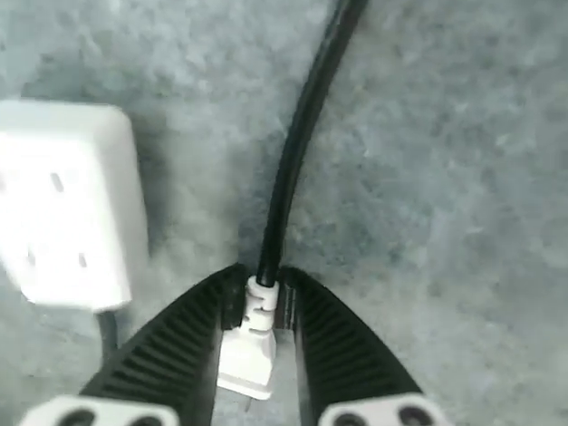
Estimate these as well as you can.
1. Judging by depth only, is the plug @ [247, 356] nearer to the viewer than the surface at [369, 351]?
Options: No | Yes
No
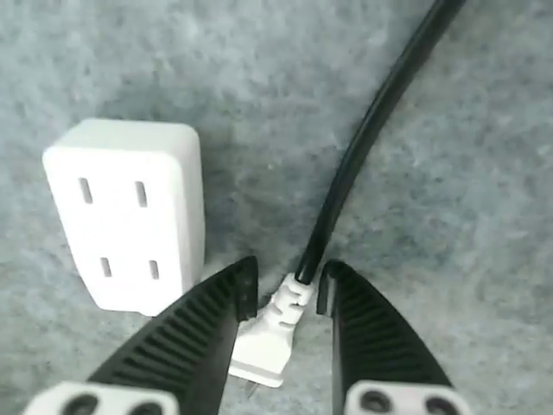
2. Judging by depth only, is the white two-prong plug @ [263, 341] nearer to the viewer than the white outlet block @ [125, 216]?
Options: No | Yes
No
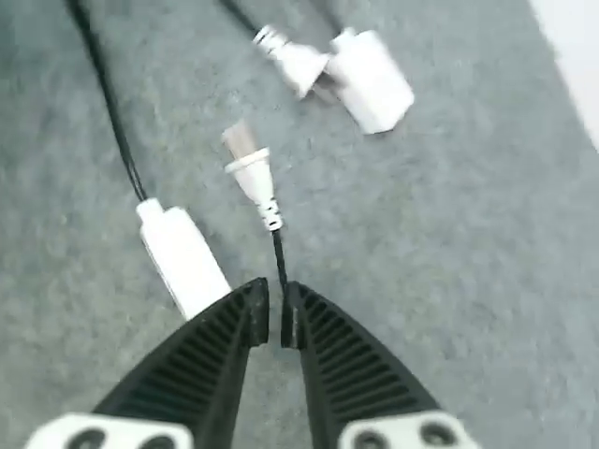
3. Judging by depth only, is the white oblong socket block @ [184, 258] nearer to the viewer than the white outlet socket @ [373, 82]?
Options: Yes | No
Yes
